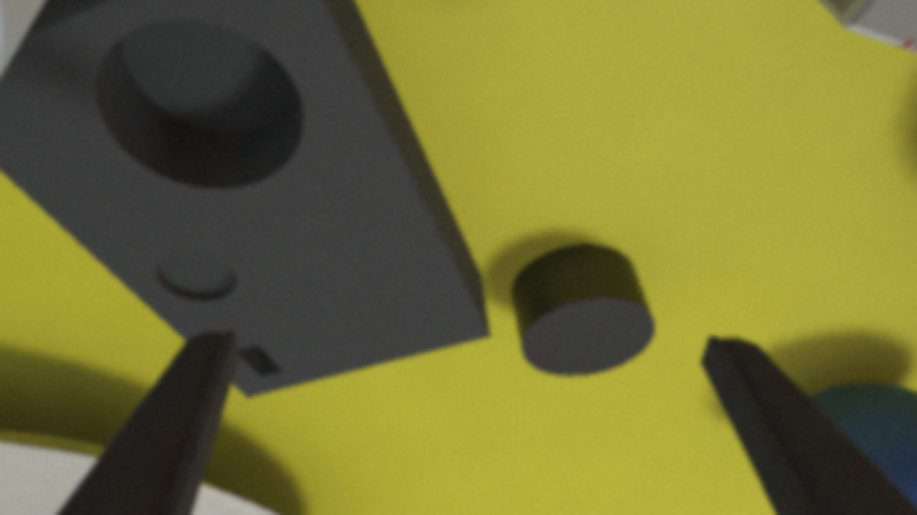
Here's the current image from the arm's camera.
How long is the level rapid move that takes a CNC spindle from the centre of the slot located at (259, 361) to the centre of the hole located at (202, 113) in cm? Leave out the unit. 8.2
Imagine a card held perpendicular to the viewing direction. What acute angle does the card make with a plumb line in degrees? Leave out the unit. 42
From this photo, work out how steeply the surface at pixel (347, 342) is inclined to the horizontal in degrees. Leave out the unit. 0
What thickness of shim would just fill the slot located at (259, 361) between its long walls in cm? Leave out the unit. 0.7
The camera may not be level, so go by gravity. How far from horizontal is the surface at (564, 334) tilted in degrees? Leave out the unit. 0
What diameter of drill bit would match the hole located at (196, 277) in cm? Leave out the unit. 1.9
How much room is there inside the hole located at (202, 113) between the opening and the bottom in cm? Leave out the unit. 2.0
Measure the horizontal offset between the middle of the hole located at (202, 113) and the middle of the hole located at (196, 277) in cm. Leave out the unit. 4.8
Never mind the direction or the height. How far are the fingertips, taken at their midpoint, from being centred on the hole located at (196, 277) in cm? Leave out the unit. 6.8
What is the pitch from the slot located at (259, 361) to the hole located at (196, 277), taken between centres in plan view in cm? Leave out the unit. 3.7
